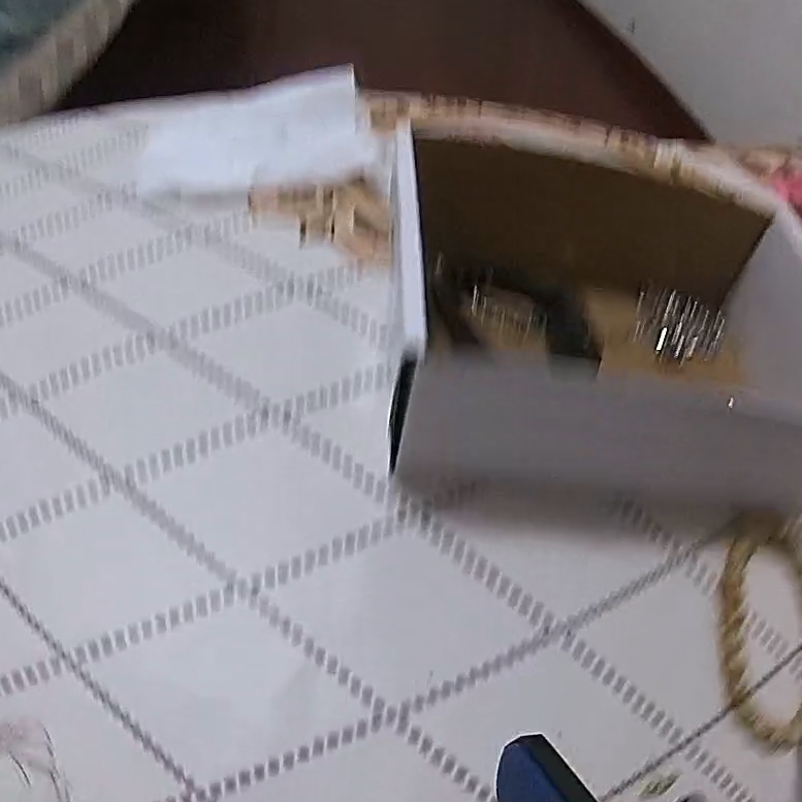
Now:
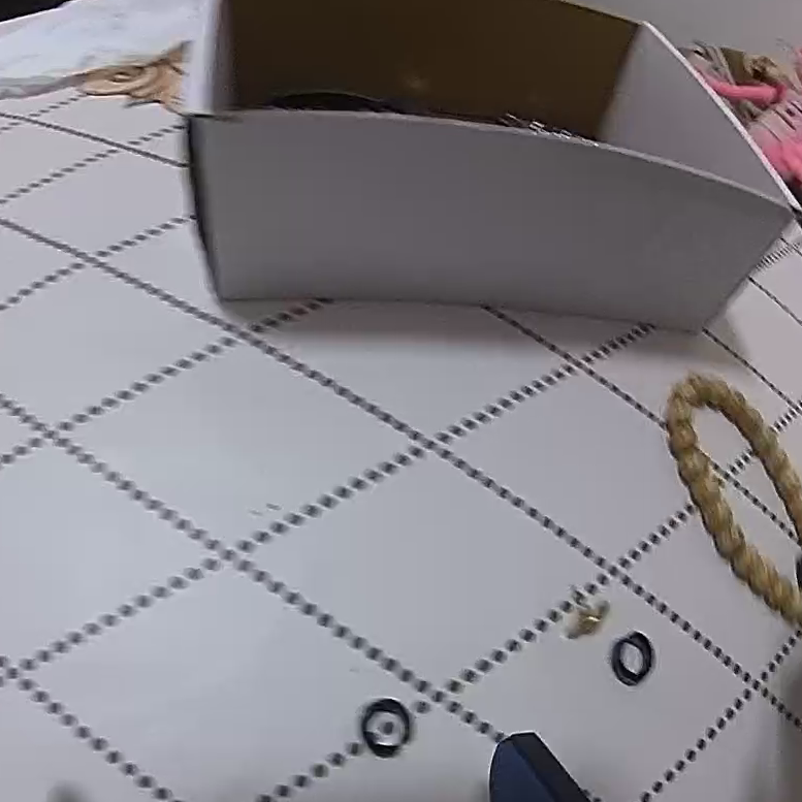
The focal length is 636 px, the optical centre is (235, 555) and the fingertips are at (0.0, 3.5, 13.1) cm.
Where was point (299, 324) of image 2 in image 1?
[462, 508]
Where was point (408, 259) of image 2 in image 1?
[564, 464]
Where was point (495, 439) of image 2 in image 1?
[611, 625]
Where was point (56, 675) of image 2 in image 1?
[239, 801]
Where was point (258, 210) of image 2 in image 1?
[453, 425]
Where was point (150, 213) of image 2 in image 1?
[325, 369]
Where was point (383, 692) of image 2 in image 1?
out of view
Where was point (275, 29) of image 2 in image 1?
[455, 203]
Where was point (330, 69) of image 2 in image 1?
[493, 236]
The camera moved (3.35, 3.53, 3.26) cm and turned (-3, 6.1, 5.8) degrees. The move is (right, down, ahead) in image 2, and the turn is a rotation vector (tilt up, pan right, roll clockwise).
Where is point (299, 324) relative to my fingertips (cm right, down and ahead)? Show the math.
Match in image 1: (462, 508)
Lens distortion: small
With the camera's turn undone = (462, 508) rotated by (3, -6.1, -5.8) degrees = (382, 458)
Disparity in y = 458 - 324 = 134 px
Pixels from centre = 458 - 555 = -97 px
Depth = (focal length * move down - pixels from centre * move ahead) / disparity = (636 * 3.53 - (-97) * 3.26) / 134 = (2245.08 - (-316.22)) / 134 = 2561.3 / 134 = 19.1 cm
Right of the camera: about 2.0 cm
Down from the camera: about -7.3 cm
Offset = (right, down, depth) - fingertips = (2.0, -7.3, 19.1) - (0.0, 3.5, 13.1) = (2.0, -10.8, 6.0) cm
Is that point where the fingertips would close? no
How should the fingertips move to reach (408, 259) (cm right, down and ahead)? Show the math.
Match in image 1: (564, 464)
Lens distortion: too large to triangulate
Estimated depth: about 16.5 cm
Right of the camera: about 5.0 cm
Down from the camera: about -8.6 cm
Offset = (right, down, depth) - fingertips = (5.0, -8.6, 16.5) - (0.0, 3.5, 13.1) = (5.0, -12.1, 3.4) cm
Is that point where the fingertips would close? no
